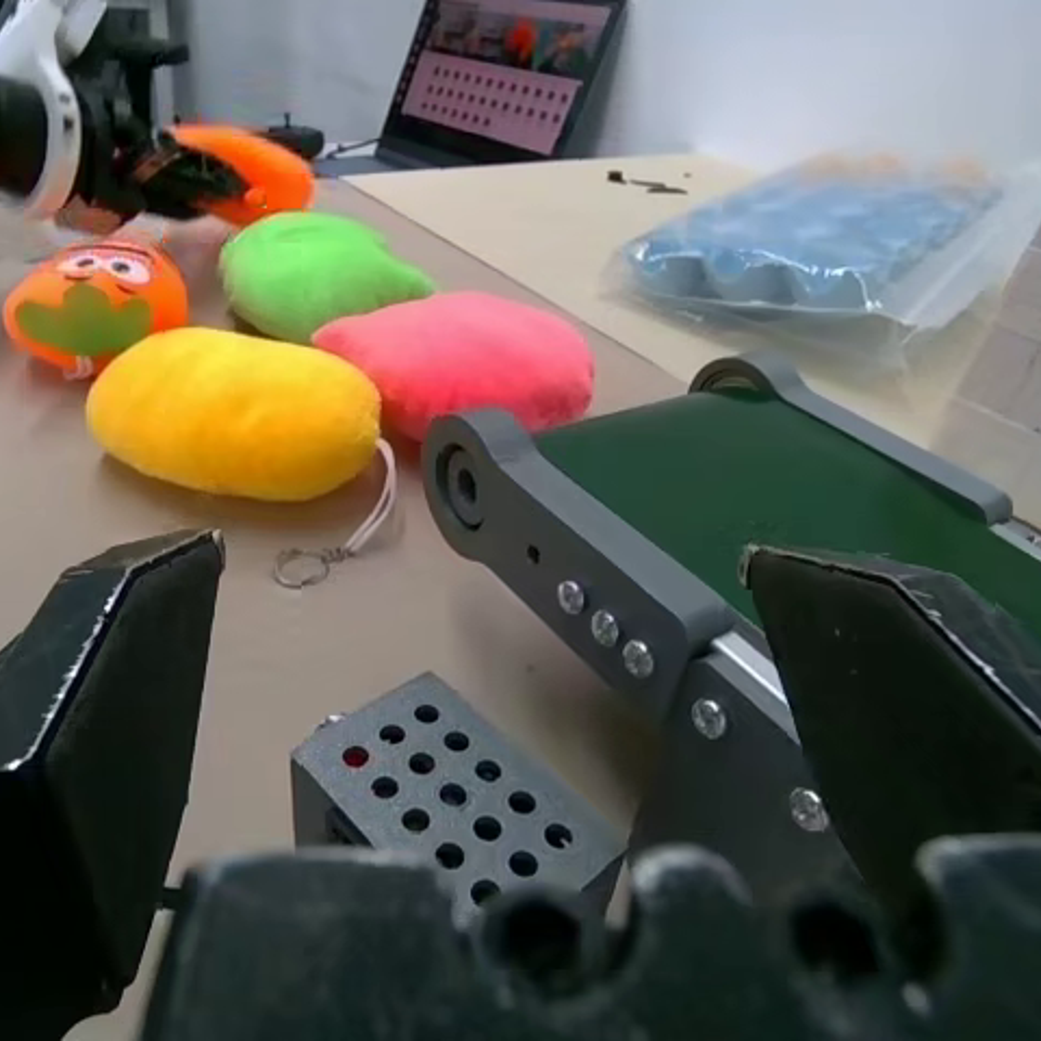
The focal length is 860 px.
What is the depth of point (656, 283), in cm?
46.6
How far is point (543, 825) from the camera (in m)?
0.182
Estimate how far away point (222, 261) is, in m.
0.409
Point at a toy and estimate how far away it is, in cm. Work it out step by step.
Location: (96, 298)
Endpoints: (17, 346), (170, 260)
Size in pixels = sqrt((170 - 17)**2 + (346 - 260)**2) = 176 px
Physical size ~ 7.4 cm
Depth = focal length * physical size / size in pixels = 860 * 7.4 / 176 = 36.2 cm
